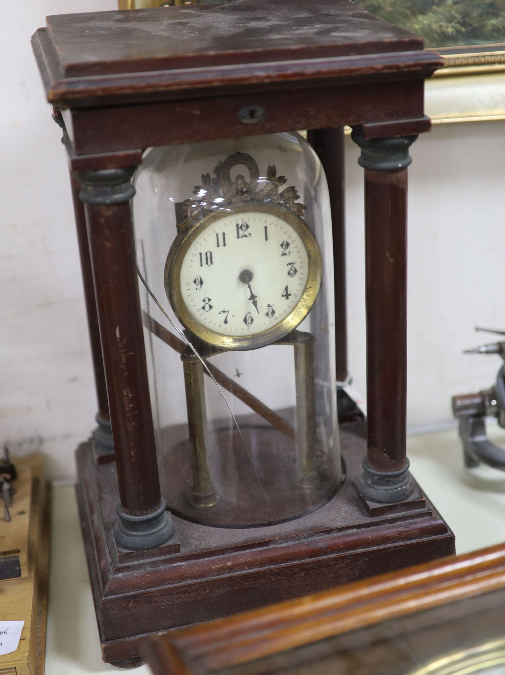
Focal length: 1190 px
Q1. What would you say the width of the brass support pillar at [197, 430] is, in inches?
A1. 0.5 in

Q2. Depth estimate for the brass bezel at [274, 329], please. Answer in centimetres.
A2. 82.4 cm

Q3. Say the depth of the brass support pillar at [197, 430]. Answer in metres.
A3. 0.855 m

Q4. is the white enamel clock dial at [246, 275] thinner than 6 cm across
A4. no

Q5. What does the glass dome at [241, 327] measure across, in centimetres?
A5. 13.0 cm

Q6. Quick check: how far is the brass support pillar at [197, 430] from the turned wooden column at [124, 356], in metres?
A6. 0.111 m

